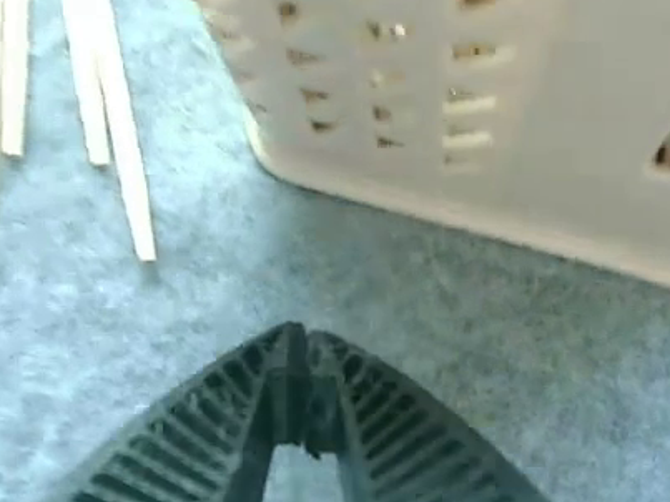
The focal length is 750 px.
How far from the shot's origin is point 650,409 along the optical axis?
0.604ft

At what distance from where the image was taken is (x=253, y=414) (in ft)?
0.347

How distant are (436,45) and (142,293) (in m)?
0.114

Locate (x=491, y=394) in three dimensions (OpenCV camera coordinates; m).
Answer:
(0.039, 0.036, 0.188)

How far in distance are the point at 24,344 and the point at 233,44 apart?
4.07 inches

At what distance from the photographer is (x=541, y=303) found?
0.193 metres

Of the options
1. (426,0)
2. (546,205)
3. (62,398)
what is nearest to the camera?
(426,0)

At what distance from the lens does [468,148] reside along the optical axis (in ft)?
0.516

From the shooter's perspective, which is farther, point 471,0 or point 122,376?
point 122,376

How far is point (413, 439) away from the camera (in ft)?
0.333

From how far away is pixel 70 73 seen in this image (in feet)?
0.721

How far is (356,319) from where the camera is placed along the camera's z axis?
0.196 m

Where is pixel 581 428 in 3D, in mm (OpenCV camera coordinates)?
(60, 43, 184)

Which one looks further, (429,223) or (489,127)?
(429,223)

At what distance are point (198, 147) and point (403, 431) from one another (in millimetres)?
130

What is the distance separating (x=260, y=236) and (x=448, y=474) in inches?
4.67

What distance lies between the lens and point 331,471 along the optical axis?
0.186 m
